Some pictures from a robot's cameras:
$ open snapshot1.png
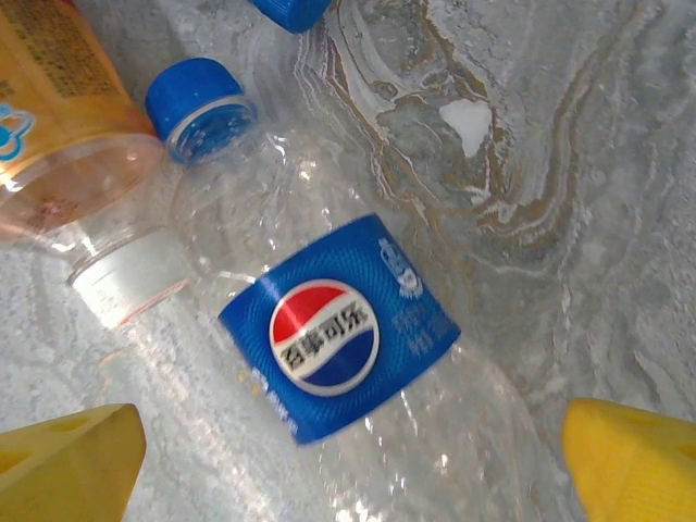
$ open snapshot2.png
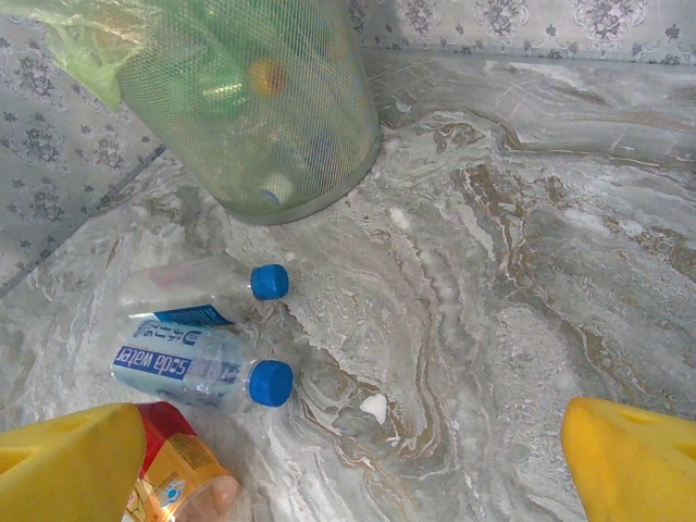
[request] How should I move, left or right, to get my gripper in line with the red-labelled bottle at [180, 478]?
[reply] Left, no doubt.
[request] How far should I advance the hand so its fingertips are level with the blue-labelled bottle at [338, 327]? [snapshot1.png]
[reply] Roughly 0.6 in.
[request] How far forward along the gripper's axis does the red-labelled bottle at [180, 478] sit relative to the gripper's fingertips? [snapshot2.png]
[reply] Approx. 4.3 in.
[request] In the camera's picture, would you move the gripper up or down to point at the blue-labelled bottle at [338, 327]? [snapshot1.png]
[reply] Move the hand up.
